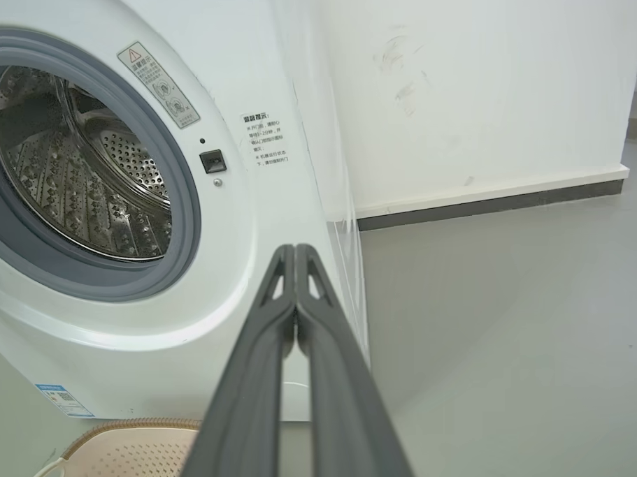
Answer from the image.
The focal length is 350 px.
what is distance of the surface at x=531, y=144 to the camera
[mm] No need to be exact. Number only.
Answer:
885
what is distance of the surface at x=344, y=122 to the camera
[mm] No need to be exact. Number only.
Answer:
893
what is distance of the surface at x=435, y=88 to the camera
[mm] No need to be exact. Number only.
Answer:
834
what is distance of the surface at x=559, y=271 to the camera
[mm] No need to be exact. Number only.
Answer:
775
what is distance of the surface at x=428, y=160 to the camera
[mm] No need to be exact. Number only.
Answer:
929
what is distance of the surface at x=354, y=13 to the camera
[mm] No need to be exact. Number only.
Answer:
761
